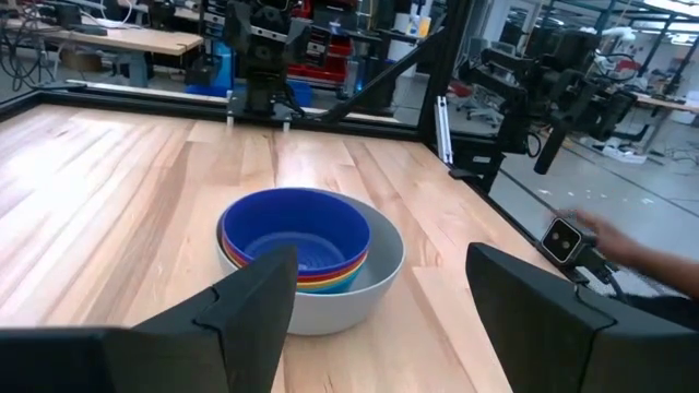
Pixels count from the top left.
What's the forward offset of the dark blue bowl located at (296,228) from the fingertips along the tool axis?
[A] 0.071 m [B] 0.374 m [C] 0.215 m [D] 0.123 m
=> C
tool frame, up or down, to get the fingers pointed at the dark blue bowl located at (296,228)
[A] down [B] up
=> A
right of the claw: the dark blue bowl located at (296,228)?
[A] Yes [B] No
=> B
